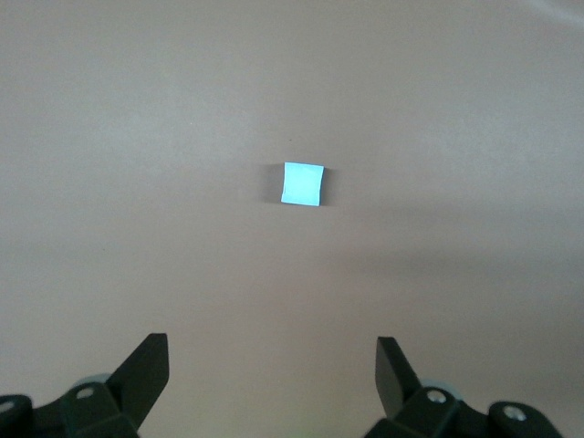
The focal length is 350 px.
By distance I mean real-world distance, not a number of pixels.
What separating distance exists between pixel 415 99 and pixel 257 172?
0.28 metres

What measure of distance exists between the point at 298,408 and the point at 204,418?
0.583 feet

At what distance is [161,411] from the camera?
0.66 m

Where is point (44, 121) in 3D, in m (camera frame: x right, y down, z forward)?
(-0.418, -0.169, 0.584)

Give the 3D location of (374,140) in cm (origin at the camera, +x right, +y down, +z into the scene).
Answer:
(13.1, -13.7, 58.2)

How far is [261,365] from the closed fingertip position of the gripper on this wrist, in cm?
51.8

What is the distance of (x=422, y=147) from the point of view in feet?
1.91

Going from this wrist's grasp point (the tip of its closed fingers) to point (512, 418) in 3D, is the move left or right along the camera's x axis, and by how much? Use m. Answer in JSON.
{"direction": "right", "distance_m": 0.069}

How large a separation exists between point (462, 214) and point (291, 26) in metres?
0.42

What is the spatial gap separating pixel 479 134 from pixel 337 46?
274mm

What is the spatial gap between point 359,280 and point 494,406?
0.52 metres

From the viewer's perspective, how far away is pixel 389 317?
62.4cm

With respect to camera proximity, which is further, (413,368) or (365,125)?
(413,368)

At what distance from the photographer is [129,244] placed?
0.61 metres

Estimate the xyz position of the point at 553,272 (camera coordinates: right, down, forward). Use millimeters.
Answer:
(450, 86, 609)

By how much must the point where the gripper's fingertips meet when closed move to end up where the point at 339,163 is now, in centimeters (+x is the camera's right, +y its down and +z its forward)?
(8.5, -16.1, 42.4)

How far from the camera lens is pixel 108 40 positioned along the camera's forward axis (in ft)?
1.85

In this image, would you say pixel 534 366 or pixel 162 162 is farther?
pixel 534 366

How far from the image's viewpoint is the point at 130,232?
0.61 m

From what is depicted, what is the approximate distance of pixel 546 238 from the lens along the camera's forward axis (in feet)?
1.97

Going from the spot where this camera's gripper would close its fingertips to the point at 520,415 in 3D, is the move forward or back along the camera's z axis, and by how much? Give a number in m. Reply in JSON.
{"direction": "back", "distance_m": 0.070}

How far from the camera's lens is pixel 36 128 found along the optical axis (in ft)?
1.92

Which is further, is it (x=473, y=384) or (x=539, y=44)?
(x=473, y=384)

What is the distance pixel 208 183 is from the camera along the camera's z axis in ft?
1.96

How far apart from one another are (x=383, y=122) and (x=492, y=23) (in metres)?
0.23
